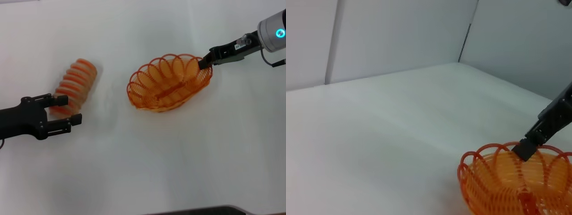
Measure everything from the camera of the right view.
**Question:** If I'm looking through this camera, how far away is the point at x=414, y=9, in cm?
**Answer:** 70.4 centimeters

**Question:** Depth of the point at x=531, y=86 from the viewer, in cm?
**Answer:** 88.7 centimeters

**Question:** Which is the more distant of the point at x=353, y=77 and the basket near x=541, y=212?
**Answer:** the point at x=353, y=77

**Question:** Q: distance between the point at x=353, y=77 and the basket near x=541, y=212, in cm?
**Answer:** 36.3 centimeters

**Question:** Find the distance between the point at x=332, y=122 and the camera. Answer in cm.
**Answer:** 49.8 centimeters

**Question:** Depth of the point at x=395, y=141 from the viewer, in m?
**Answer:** 0.495 meters

